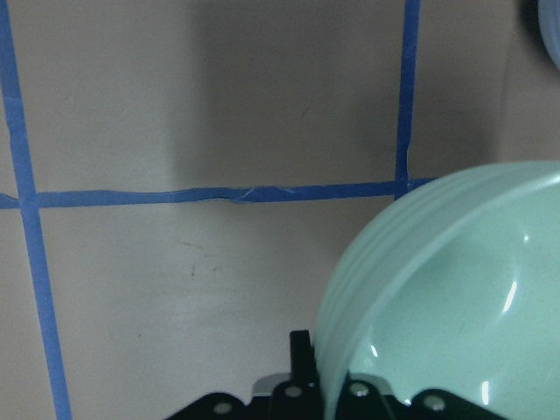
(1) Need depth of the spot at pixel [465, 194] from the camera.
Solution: 13.0 cm.
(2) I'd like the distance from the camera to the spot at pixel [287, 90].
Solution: 25.6 cm.
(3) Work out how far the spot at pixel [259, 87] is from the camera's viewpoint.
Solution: 25.2 cm.
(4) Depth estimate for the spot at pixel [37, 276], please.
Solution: 25.8 cm.
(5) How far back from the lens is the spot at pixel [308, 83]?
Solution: 25.7 cm.
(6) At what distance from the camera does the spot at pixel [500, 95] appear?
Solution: 28.0 cm.
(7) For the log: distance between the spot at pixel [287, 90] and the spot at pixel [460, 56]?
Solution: 11.9 cm.
